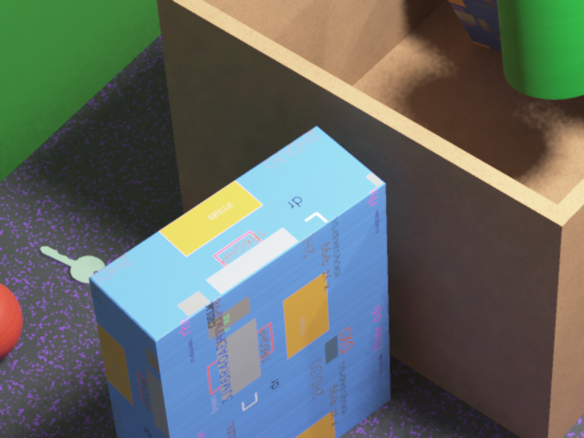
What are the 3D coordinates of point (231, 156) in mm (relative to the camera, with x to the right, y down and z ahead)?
(-38, -39, 1474)

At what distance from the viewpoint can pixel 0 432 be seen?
1473 mm

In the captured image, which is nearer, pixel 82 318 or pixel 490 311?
pixel 490 311

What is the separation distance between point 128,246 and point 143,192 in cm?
4.9

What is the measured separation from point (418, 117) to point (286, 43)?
130 millimetres

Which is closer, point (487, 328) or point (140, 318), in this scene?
point (140, 318)

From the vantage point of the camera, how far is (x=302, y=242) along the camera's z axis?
129.2 cm

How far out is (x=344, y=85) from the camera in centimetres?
135.1

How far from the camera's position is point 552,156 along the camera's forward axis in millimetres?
1596

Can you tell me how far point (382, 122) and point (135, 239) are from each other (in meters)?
0.293

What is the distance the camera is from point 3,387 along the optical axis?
1.496 metres

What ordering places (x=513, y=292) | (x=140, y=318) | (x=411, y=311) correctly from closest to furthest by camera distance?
(x=140, y=318), (x=513, y=292), (x=411, y=311)

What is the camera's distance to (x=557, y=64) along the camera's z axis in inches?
57.27

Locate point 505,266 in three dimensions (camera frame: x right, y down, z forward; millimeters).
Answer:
(122, 27, 1341)

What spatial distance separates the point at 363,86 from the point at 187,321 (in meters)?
0.427

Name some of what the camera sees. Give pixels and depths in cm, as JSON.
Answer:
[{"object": "box", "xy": [255, 307], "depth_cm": 129.9}]

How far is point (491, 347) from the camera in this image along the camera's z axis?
4.619ft

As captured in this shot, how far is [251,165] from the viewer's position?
1465mm
